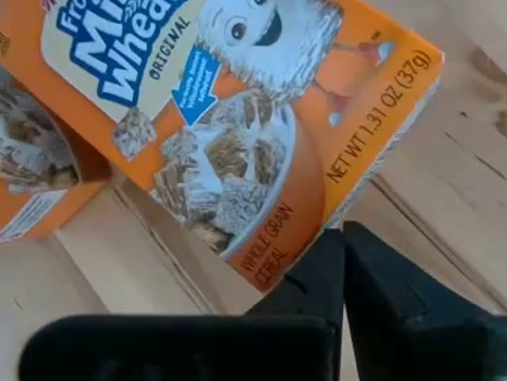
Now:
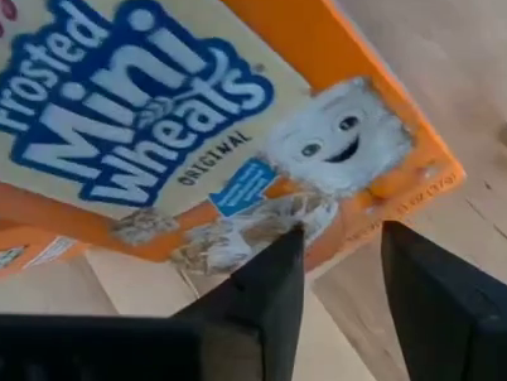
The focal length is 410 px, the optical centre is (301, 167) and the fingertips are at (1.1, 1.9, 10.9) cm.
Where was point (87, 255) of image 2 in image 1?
[59, 235]
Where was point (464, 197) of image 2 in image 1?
[442, 129]
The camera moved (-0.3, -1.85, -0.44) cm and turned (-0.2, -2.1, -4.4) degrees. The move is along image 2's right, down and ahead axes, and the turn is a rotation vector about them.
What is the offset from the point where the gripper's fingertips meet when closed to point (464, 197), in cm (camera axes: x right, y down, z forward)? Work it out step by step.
Match in image 1: (442, 129)
Lens distortion: small
Corrected for the turn = (442, 129) rotated by (0.2, 2.1, 4.4) degrees = (462, 139)
Disparity in y = 139 - 197 = -58 px
Pixels from centre = 139 - 167 = -28 px
Depth = (focal length · move down - pixels from centre · move ahead) / disparity = (410 · (-1.85) - (-28) · (-0.44)) / (-58) = (-758.5 - 12.32) / (-58) = -770.82 / (-58) = 13.3 cm
Right of the camera = (x - centre x) · depth / focal length = (464 - 301) · 13.3 / 410 = 5.3 cm
Down from the camera = (y - centre y) · depth / focal length = (197 - 167) · 13.3 / 410 = 1.0 cm
From the fingertips = (right, down, depth) - fingertips = (5.3, 1.0, 13.3) - (1.1, 1.9, 10.9) = (4.2, -0.9, 2.4) cm
Would the fingertips close on that exact spot? no
